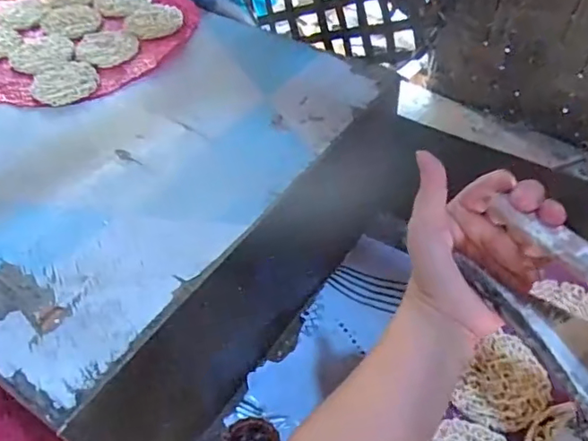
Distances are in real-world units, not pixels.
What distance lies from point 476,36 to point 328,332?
47.4cm

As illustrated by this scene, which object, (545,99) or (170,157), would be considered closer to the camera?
(170,157)

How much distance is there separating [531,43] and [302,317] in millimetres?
487

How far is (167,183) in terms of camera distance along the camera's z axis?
0.535 meters

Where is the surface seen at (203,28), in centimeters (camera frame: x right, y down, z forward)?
(-12.4, -26.3, 72.8)

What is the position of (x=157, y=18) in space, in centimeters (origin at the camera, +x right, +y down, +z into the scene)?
(-18.9, -28.0, 73.6)

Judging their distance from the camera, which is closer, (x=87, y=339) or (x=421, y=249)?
(x=421, y=249)

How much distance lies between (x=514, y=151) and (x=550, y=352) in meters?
0.518

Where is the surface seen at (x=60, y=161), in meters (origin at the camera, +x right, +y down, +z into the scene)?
(-0.247, -0.062, 0.560)

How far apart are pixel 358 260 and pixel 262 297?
155 millimetres

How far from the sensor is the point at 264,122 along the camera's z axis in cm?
59.4

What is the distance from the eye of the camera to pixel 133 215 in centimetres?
50.6

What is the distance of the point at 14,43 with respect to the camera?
2.322ft

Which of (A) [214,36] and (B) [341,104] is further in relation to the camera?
(A) [214,36]

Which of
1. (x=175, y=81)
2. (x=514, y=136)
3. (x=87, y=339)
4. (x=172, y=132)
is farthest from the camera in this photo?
(x=514, y=136)

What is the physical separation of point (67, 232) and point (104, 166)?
91mm

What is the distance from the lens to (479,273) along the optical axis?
0.352m

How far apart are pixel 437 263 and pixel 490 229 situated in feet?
0.141

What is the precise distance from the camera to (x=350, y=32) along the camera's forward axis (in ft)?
2.772

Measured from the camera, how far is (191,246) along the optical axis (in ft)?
1.572

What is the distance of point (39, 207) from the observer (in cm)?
51.9

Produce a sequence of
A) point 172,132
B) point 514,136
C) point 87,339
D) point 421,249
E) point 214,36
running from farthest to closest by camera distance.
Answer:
point 514,136 → point 214,36 → point 172,132 → point 87,339 → point 421,249

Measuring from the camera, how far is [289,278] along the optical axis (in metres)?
0.713
